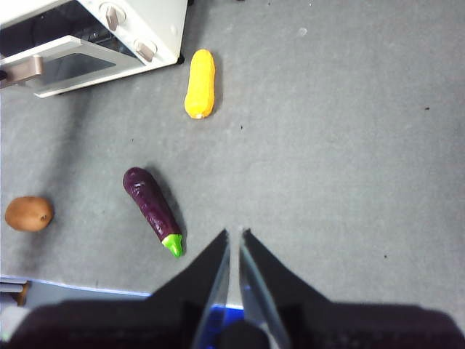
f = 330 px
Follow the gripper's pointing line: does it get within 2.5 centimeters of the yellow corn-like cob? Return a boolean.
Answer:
False
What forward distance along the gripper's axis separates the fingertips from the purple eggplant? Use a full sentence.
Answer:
In the pointing direction, the distance still to close between the jaws and the purple eggplant is 31.6 centimeters.
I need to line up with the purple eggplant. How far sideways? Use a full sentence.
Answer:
Taken left-right from the claw, the purple eggplant is located 12.8 centimeters to the left.
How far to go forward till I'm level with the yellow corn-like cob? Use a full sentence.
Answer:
The approach-axis offset between the TCP and the yellow corn-like cob is 42.4 centimeters.
